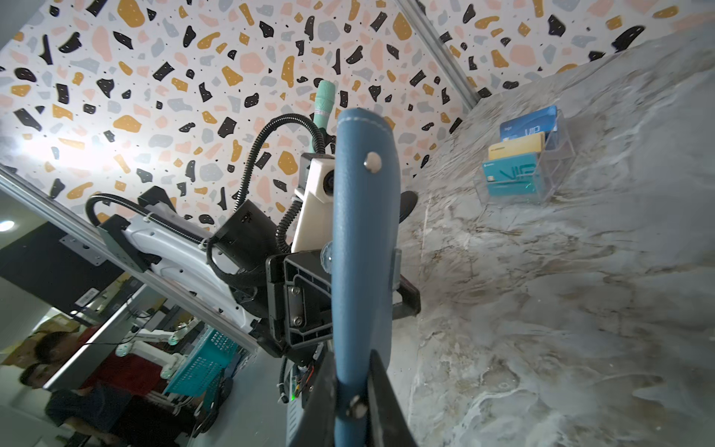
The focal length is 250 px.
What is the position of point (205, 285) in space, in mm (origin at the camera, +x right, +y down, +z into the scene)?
(-233, 97, 398)

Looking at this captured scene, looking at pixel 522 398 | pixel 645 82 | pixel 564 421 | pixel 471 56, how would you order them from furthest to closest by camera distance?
pixel 471 56 > pixel 645 82 > pixel 522 398 > pixel 564 421

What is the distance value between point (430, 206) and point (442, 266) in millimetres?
190

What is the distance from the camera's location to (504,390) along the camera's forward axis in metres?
0.238

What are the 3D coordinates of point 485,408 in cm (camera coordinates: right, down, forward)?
(12.7, 16.8, 23.9)

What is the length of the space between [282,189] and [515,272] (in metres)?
0.637

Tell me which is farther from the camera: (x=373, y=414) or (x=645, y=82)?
(x=645, y=82)

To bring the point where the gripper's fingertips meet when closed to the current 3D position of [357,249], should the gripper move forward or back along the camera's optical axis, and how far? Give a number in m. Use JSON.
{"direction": "back", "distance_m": 0.018}

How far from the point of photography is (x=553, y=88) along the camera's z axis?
0.507m

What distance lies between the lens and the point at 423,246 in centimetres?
49.4

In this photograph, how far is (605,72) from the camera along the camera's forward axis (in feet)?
1.392

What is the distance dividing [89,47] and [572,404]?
1082mm

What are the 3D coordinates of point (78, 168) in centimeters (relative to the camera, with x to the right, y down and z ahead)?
(-72.0, -12.9, 65.7)

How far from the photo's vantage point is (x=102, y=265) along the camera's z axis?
785mm

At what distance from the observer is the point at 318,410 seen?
0.066 m

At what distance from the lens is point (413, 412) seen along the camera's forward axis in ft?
0.941

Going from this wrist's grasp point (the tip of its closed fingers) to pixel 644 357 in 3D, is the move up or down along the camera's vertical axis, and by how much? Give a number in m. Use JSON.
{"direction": "down", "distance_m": 0.046}

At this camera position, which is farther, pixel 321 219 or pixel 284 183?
pixel 284 183

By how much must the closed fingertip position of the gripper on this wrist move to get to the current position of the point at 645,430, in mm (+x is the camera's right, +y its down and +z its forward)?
(197, 81, 73)

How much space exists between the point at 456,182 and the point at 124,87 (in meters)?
0.867

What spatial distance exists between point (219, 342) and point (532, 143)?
0.954 m

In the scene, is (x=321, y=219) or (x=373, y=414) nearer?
(x=373, y=414)

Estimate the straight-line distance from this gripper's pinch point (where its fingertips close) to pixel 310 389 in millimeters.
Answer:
431

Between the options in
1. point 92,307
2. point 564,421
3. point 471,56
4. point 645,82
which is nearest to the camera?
point 564,421

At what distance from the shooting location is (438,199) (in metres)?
0.567

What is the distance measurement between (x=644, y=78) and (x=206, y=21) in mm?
906

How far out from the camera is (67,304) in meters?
0.712
